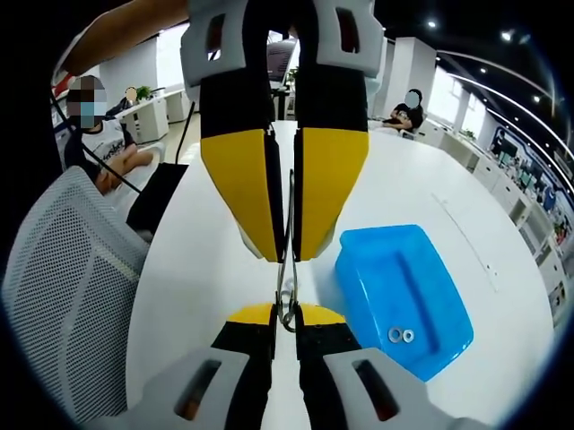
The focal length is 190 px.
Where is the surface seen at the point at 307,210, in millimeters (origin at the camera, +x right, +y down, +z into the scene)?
(6, -3, 61)

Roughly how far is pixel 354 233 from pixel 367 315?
85 millimetres

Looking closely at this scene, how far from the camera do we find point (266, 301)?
0.593 ft

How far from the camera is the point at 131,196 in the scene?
0.569 m

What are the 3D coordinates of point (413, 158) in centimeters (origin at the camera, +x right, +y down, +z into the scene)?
(43.9, -21.5, 54.0)

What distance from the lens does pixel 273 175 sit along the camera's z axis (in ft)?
0.198

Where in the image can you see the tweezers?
(288,255)

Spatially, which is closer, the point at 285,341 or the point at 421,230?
the point at 285,341

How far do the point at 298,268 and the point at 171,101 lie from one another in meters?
4.329

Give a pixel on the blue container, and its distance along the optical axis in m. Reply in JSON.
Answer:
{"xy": [395, 279], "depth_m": 0.204}

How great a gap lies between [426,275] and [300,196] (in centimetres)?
21.8

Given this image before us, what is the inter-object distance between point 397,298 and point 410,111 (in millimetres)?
2442

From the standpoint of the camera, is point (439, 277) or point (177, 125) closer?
point (439, 277)

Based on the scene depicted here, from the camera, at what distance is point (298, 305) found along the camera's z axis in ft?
0.341

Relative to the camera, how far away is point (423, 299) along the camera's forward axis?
0.578 feet

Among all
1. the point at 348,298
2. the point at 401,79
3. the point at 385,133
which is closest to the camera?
the point at 348,298

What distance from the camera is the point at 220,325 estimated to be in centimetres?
15.5

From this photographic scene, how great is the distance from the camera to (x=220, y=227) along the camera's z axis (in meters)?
0.249

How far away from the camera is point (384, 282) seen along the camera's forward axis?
0.201 metres
